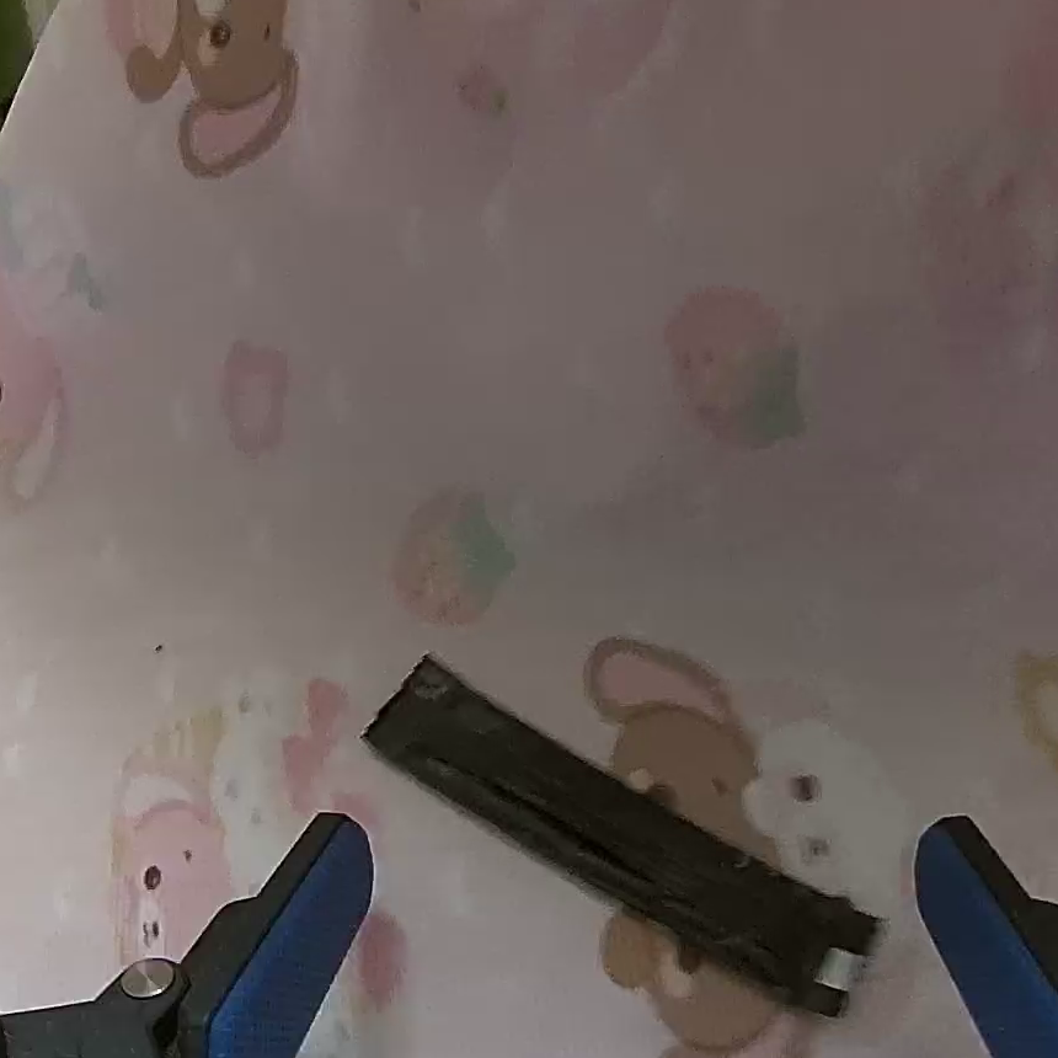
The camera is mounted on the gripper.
Hey, how wide's the flat black wrapper strip? A rough figure will do. Answer: 21 mm
Find the depth of the pink cartoon-print bedsheet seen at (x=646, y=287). A rough figure will do. Answer: 128 mm
